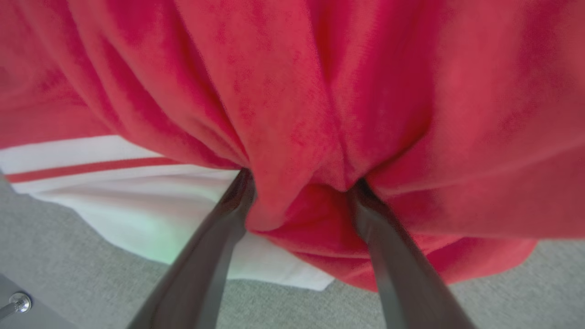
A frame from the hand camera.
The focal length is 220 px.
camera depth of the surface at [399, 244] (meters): 0.069
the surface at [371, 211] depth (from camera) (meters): 0.081
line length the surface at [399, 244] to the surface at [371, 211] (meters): 0.015
